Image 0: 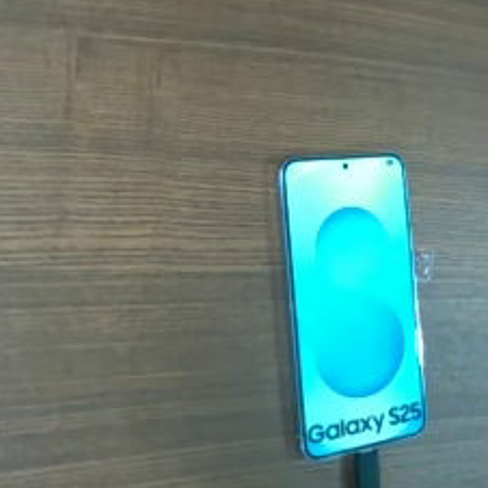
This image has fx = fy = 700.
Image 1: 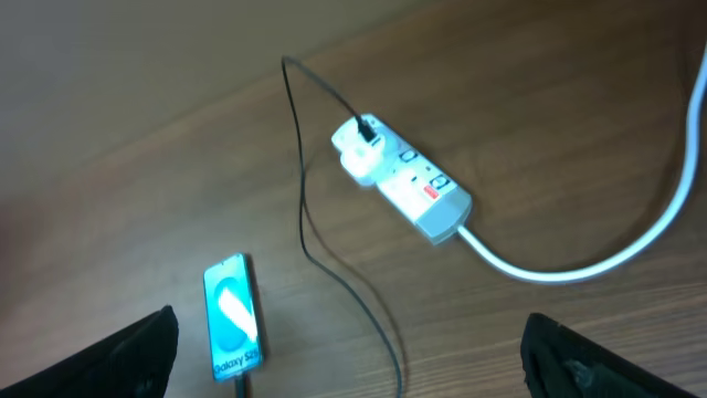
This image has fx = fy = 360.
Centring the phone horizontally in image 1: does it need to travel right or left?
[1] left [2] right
[2] right
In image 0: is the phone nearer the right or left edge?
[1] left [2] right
[2] right
